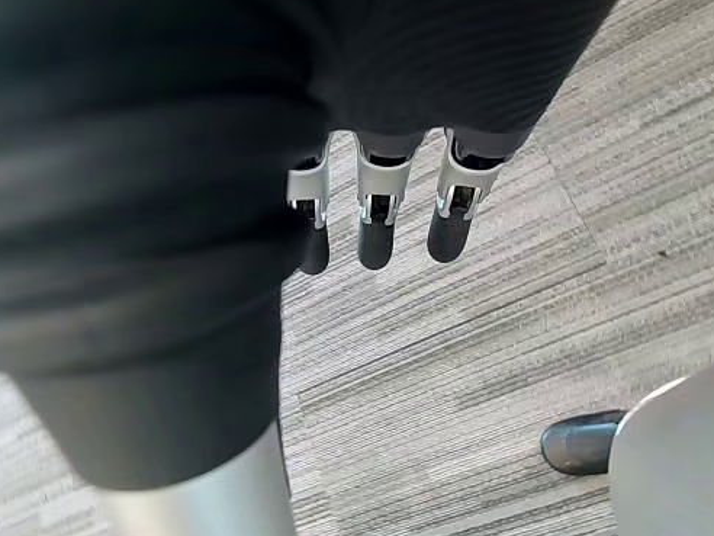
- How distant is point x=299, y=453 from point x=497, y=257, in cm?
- 40.8 centimetres
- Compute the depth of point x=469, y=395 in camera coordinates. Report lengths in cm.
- 58.0 centimetres
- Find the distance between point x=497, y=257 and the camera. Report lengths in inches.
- 24.0 inches
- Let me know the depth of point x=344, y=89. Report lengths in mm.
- 71 millimetres
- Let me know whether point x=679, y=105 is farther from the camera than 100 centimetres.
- no
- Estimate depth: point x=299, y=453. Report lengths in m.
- 0.646 metres
